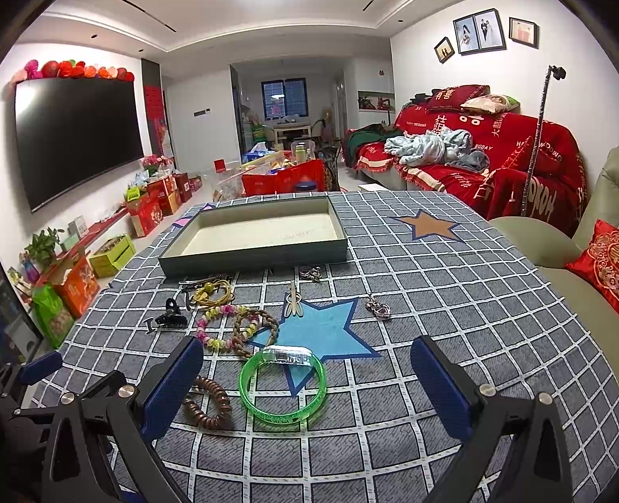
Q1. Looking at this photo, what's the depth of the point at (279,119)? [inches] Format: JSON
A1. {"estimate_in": 216.2}

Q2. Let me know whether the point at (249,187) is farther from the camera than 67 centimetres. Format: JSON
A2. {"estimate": true}

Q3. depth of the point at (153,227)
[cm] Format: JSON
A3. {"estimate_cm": 211.0}

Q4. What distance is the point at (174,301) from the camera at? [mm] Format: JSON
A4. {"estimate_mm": 264}

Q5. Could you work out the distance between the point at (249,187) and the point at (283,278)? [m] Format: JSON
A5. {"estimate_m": 0.730}

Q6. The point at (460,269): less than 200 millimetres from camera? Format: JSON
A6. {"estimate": false}

